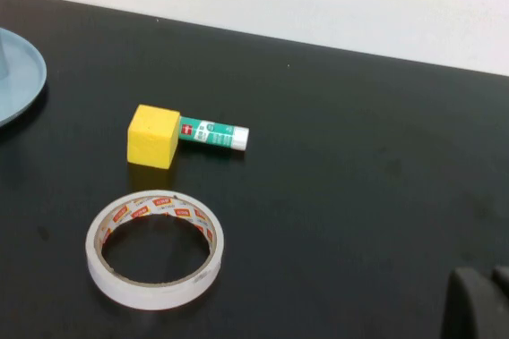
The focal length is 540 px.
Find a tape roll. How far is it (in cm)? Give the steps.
Pixel: (135, 294)
Edge pixels: (86, 250), (222, 250)
Size in the image = 222 - 86 = 136 px
True size: about 8.9 cm
Depth = focal length * true size / size in the image = 540 * 8.9 / 136 = 35.3 cm
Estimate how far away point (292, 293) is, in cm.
38.1
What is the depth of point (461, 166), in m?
0.52
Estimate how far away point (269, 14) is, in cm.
63.6
